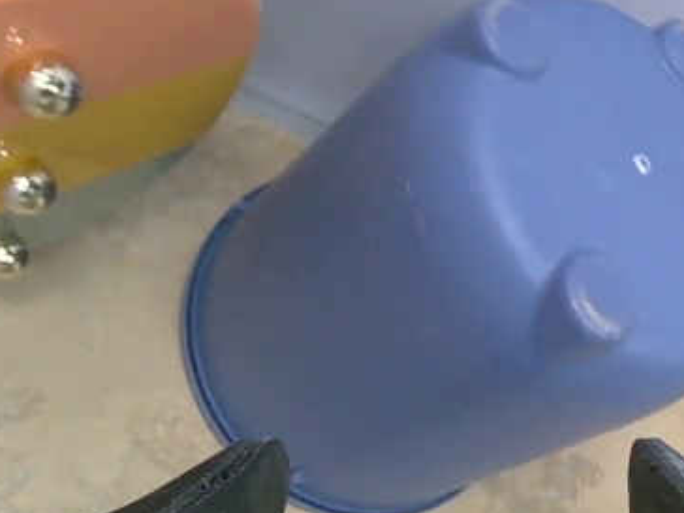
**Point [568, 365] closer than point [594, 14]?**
Yes.

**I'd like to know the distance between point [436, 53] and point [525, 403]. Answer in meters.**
0.146 metres.

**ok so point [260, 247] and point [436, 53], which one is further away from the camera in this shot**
Point [260, 247].

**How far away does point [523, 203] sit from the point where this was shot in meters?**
0.298 metres.

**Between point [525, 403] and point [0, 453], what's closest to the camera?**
Point [525, 403].

